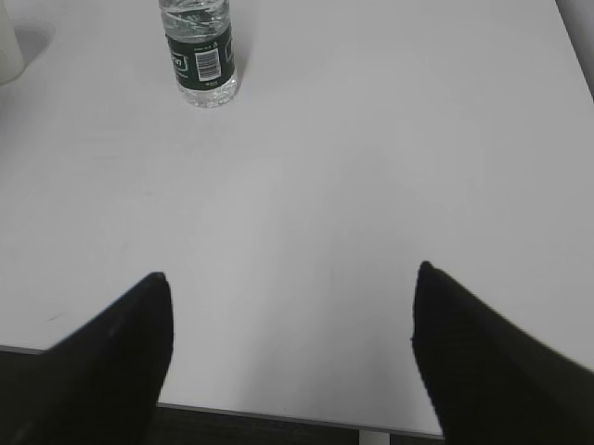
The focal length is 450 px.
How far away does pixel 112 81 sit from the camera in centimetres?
47.6

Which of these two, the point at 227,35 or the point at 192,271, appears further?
the point at 227,35

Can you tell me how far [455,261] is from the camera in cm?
36.7

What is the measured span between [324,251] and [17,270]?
238 millimetres

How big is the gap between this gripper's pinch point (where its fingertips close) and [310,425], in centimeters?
22.1

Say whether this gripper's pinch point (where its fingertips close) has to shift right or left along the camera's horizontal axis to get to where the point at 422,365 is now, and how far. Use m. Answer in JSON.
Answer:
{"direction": "right", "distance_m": 0.032}

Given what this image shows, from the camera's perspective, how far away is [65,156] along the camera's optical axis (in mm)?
418

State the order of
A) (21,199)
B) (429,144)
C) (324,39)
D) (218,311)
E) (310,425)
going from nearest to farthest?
(310,425), (218,311), (21,199), (429,144), (324,39)

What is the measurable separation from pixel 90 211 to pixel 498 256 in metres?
0.339

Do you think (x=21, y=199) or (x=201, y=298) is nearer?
(x=201, y=298)

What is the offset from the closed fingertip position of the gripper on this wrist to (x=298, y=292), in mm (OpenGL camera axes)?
(1, -41, -227)

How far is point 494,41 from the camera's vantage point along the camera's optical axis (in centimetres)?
53.5

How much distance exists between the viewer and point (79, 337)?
0.086 m

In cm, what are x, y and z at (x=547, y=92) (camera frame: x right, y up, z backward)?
(26.3, 12.0, -48.7)

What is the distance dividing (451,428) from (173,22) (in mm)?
376

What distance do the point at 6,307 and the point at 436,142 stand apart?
1.270 feet

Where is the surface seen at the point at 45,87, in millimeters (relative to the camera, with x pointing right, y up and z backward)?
(-257, 120, -467)

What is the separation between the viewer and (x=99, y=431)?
78mm

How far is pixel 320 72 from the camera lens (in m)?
0.495

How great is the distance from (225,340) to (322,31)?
0.376m

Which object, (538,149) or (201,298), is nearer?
(201,298)

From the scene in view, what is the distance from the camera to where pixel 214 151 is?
1.402 ft

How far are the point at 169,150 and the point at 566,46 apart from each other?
0.465 m

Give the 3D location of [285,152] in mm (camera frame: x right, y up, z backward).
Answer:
(-13, 50, -429)

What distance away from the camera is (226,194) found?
399 mm

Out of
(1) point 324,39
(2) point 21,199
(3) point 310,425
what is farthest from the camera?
(1) point 324,39

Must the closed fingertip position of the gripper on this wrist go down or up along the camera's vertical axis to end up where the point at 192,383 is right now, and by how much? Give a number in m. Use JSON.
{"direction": "down", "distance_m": 0.095}
